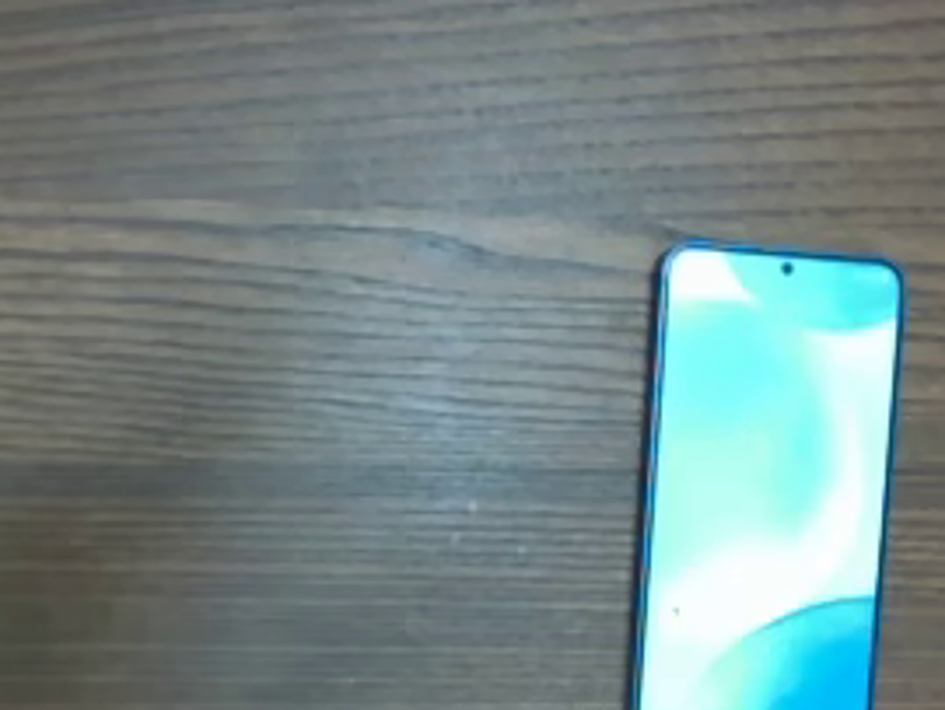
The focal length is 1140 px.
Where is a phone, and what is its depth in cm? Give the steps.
Location: (775, 320)
Edge pixels: (644, 506), (882, 524)
Span in the image = sqrt((882 - 644)^2 + (524 - 506)^2) = 239 px
Real span ≈ 7.4 cm
Distance = focal length * real span / span in the image = 1140 * 7.4 / 239 = 35.3 cm
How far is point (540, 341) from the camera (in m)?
0.334
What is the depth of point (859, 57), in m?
0.340
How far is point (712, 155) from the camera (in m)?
0.336
